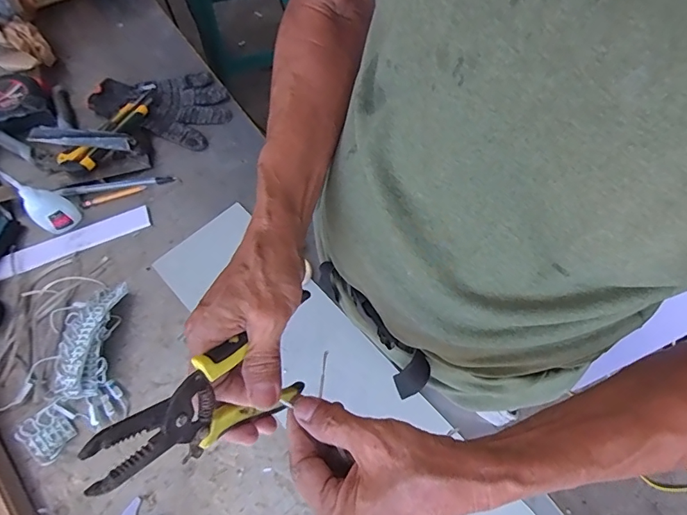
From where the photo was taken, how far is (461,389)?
1.345 ft

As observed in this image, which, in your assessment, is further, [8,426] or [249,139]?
[249,139]

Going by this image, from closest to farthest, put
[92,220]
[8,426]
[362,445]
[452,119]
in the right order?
[452,119] → [362,445] → [8,426] → [92,220]

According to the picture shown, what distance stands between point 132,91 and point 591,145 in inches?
27.85

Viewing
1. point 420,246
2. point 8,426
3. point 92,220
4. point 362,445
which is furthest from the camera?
point 92,220

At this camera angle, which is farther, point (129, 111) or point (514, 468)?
point (129, 111)

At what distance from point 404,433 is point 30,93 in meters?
0.714

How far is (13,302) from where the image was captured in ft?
1.968

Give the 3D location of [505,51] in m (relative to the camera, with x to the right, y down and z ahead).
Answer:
(0.071, -0.090, 0.187)

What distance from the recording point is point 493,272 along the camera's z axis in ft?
0.933

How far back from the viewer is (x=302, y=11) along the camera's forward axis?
1.238ft

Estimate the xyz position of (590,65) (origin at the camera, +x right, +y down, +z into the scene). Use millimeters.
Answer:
(95, -74, 161)

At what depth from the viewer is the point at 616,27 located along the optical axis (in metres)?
0.147

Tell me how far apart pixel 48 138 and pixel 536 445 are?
0.709m

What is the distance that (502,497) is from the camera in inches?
10.08

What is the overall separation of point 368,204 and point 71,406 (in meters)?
0.440

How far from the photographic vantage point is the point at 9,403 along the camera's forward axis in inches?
21.47

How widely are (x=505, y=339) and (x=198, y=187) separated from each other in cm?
49.8

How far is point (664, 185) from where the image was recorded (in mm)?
175

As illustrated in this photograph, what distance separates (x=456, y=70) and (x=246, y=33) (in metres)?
1.884

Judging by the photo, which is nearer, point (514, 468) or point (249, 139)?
point (514, 468)

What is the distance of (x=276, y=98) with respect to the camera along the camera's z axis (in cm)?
36.7

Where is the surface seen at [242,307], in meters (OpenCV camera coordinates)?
(-0.064, 0.033, 0.295)
